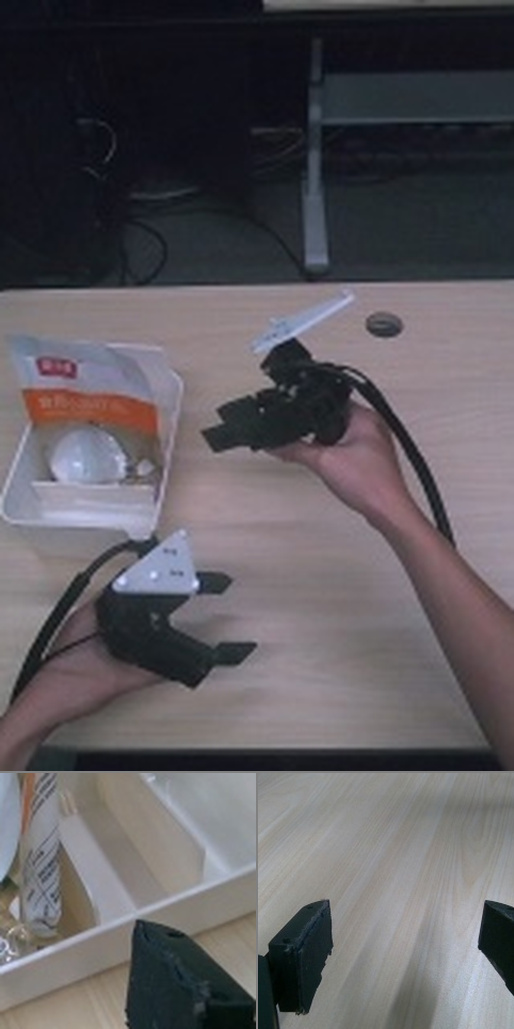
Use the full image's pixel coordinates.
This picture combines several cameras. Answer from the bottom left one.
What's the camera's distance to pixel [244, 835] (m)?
approx. 0.296 m
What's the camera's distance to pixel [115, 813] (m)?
approx. 0.314 m
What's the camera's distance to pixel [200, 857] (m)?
approx. 0.224 m
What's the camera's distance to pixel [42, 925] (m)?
approx. 0.208 m
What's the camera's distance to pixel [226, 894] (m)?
approx. 0.230 m
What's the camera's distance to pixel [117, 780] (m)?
approx. 0.289 m
